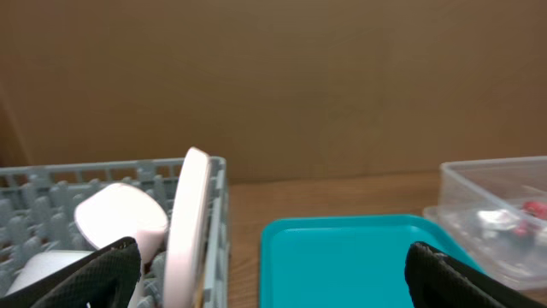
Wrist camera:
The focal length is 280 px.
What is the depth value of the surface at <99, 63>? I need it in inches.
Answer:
20.6 in
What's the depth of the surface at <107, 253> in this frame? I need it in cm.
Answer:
7.8 cm
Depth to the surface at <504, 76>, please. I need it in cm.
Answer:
63.1 cm
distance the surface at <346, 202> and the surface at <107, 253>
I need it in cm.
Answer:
53.9 cm
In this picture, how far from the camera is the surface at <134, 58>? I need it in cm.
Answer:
52.8 cm
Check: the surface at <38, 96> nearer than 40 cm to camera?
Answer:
No
